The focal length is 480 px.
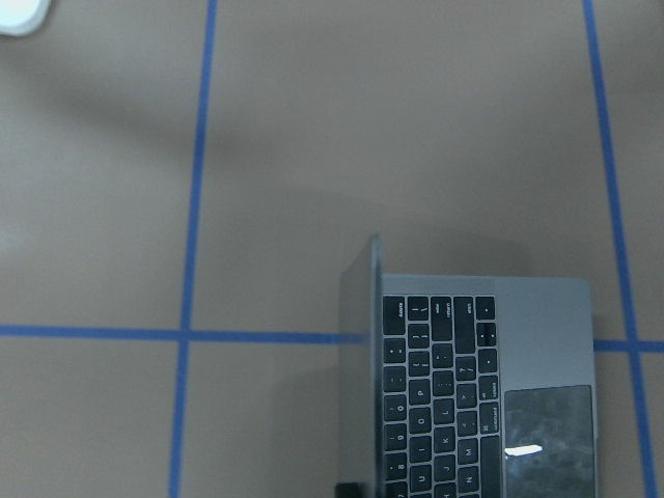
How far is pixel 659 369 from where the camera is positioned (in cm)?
41.5

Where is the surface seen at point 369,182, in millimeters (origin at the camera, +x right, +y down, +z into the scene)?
(37, -67, 465)

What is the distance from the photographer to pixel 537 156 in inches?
18.25

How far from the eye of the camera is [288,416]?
0.428m

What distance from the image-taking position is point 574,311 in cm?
39.6

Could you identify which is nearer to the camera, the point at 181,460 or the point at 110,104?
the point at 181,460

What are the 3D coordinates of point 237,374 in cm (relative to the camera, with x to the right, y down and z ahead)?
(-8.6, 11.2, 43.7)

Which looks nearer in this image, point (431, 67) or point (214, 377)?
point (214, 377)

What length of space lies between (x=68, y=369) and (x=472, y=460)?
0.361 metres

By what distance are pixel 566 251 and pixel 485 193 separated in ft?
0.298

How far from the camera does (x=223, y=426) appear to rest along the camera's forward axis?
430mm

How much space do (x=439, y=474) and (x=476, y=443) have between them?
37mm

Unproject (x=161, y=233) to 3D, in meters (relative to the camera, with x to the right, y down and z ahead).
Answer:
(-0.166, -0.017, 0.469)

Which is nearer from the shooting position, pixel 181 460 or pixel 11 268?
pixel 181 460

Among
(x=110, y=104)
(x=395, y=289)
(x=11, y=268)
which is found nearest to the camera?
(x=395, y=289)

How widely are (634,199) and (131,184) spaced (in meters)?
0.485

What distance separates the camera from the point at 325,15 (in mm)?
509

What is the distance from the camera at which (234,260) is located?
45.7 centimetres

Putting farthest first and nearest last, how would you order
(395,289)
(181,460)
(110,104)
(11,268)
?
1. (110,104)
2. (11,268)
3. (181,460)
4. (395,289)

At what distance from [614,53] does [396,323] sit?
0.365 meters

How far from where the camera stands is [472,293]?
0.382 m

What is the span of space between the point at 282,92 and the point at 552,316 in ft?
1.082

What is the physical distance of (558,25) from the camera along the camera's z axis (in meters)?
0.494
